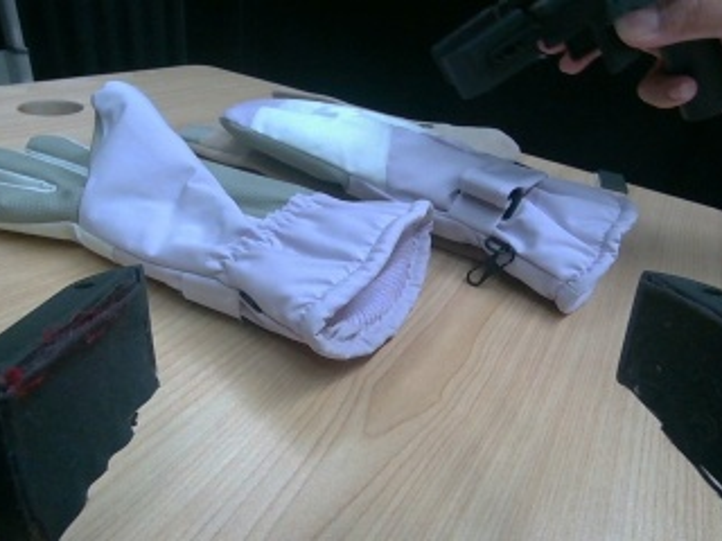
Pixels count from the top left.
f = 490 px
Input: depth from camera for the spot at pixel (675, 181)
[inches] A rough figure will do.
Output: 18 inches
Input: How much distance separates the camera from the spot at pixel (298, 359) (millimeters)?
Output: 189 millimeters
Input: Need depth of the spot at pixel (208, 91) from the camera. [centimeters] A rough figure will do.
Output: 52 centimeters
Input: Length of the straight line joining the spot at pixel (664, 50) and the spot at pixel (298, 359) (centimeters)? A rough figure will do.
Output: 23 centimeters
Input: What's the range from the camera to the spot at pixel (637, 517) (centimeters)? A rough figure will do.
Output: 15 centimeters
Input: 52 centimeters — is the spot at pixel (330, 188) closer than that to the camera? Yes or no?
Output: yes
